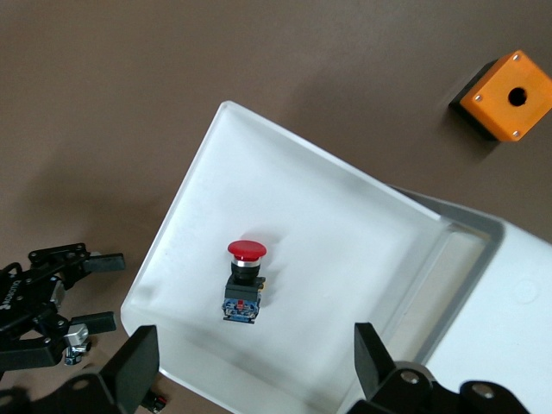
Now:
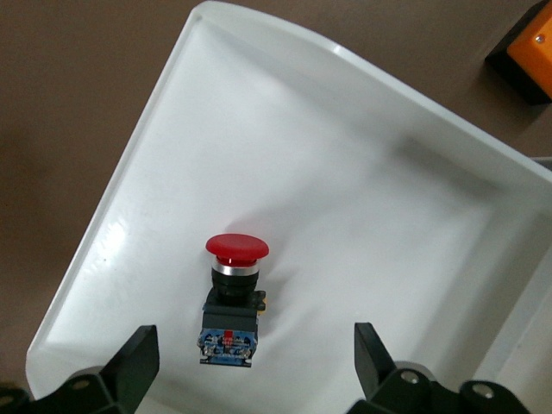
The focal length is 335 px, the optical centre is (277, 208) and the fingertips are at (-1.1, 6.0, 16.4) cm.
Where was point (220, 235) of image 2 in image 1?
[237, 241]
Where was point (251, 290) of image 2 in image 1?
[255, 276]
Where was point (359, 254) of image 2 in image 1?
[328, 255]
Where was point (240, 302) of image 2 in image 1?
[248, 283]
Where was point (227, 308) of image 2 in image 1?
[240, 286]
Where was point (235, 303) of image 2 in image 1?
[245, 283]
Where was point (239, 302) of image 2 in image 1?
[247, 283]
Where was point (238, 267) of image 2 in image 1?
[247, 262]
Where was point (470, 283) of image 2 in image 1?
[399, 277]
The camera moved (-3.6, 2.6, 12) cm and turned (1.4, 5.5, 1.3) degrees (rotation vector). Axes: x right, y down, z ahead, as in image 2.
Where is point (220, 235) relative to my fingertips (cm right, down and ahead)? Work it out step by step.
Same point in image 1: (237, 241)
Lens distortion: small
With the camera's turn undone = (237, 241) rotated by (-1.4, -5.5, -1.3) degrees = (205, 251)
Parallax in y = 251 − 235 = 16 px
Pixels from centre = 251 − 208 = 43 px
Depth = (focal length × move down − pixels from centre × move ahead) ÷ parallax = (335 × 2.6 − 43 × 12) ÷ 16 = (871 − 516) ÷ 16 = 355 ÷ 16 = 22.2 cm
Right of the camera = (x − centre x) × depth ÷ focal length = (220 − 277) × 22.2 ÷ 335 = -3.8 cm
Down from the camera = (y − centre y) × depth ÷ focal length = (235 − 208) × 22.2 ÷ 335 = 1.8 cm
Offset = (right, down, depth) − fingertips = (-3.8, 1.8, 22.2) − (-1.1, 6.0, 16.4) = (-2.7, -4.2, 5.8) cm
Would the fingertips close on that exact spot? no
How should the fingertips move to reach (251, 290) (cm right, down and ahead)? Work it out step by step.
Same point in image 1: (255, 276)
Lens distortion: small
With the camera's turn undone = (255, 276) rotated by (-1.4, -5.5, -1.3) degrees = (224, 286)
Parallax in x = 224 − 251 = -27 px
Pixels from centre = 224 − 277 = -53 px
Depth = (focal length × move right − pixels from centre × move ahead) ÷ parallax = (335 × (-3.6) − (-53) × 12) ÷ (-27) = (-1206 − (-636)) ÷ (-27) = -570 ÷ (-27) = 21.1 cm
Right of the camera = (x − centre x) × depth ÷ focal length = (251 − 277) × 21.1 ÷ 335 = -1.6 cm
Down from the camera = (y − centre y) × depth ÷ focal length = (290 − 208) × 21.1 ÷ 335 = 5.2 cm
Offset = (right, down, depth) − fingertips = (-1.6, 5.2, 21.1) − (-1.1, 6.0, 16.4) = (-0.5, -0.8, 4.7) cm
Would the fingertips close on that exact spot? no
